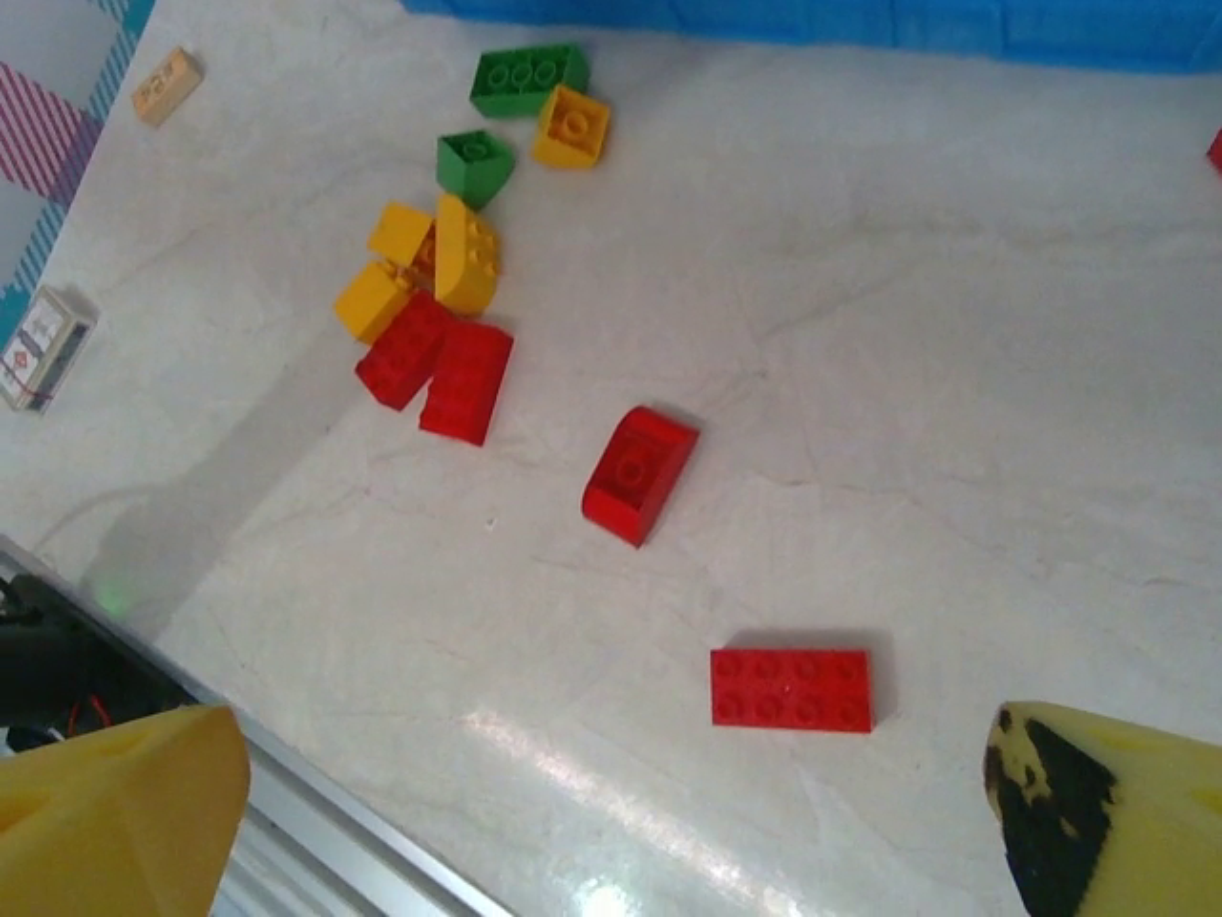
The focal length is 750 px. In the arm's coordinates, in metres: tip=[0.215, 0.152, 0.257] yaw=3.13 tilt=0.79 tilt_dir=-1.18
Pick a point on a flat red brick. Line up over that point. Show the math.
Flat red brick: pixel (793, 688)
Spot straight below the gripper: (828, 682)
Gap right in the image ~ -0.014 m
Gap up in the image ~ -0.002 m
Image right, in the arm's axes = (cos(yaw), sin(yaw)) = (cos(3.13), sin(3.13)) = (-1.000, 0.012)
Image up, in the arm's axes = (-sin(yaw), cos(yaw)) = (-0.012, -1.000)
Move = gap right * image right + gap up * image up = -0.014 * (-1.000, 0.012) + (-0.002) * (-0.012, -1.000) = (0.014, 0.002) m
Goal = tip + move = (0.215, 0.152) + (0.014, 0.002) = (0.229, 0.154) m
Length of the move = sqrt(0.014**2 + 0.002**2) = 0.014 m
Lined up to begin with (within 0.02 m)? 0.014 < 0.02, so yes
